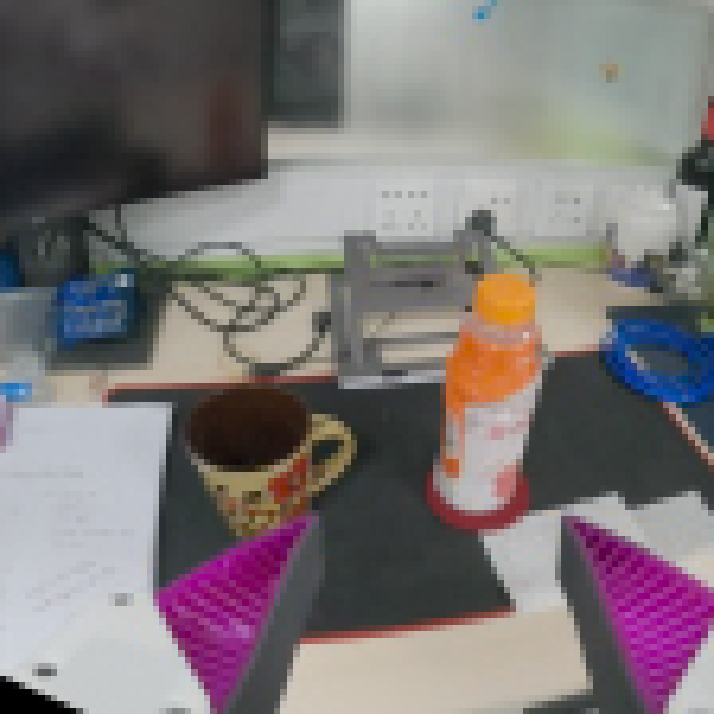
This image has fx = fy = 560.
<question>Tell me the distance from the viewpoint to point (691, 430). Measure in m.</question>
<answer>0.484 metres</answer>
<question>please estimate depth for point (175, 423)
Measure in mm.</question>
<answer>514 millimetres</answer>
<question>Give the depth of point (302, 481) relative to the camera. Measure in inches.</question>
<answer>14.9 inches</answer>
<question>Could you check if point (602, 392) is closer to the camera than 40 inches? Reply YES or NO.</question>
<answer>YES</answer>
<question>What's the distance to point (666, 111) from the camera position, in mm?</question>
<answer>670 millimetres</answer>
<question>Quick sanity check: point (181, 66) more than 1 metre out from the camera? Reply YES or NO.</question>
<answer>NO</answer>
